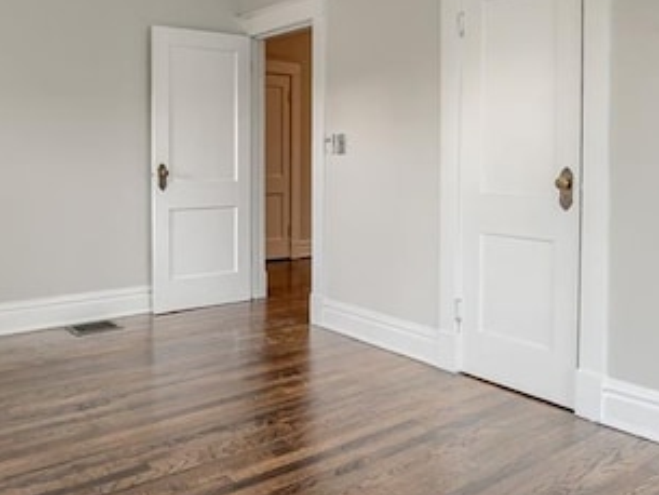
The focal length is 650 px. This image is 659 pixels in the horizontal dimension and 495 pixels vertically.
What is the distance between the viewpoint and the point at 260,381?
333cm

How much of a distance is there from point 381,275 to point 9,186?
7.77 ft

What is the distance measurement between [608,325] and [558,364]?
1.04 feet

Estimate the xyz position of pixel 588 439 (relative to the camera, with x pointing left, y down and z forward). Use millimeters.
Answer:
(-1015, 746, 2802)

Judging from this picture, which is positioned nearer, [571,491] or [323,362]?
[571,491]

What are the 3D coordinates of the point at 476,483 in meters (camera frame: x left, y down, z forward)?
(-0.49, 0.80, 2.41)

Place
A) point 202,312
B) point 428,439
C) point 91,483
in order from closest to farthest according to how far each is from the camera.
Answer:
point 91,483, point 428,439, point 202,312

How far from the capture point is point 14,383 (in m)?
3.19

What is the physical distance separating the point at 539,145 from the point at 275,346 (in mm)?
1864

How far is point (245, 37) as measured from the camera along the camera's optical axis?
4807 millimetres

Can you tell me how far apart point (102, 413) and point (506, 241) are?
2046 mm

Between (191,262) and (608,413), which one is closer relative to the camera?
(608,413)

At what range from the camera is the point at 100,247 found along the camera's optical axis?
4.38m

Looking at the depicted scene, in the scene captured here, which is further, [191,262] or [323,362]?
[191,262]

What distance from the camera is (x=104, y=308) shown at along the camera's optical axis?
4.41 metres

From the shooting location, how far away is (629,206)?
2.81 meters

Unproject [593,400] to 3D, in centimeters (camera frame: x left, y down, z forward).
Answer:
(-111, 64, 299)

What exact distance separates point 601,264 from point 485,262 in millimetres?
614

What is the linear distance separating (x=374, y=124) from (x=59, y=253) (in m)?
2.21

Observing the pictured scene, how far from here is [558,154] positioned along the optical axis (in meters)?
3.02

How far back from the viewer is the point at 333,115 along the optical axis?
4.14m

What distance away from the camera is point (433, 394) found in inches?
128

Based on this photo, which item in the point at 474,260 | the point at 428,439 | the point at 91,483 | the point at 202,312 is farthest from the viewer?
the point at 202,312
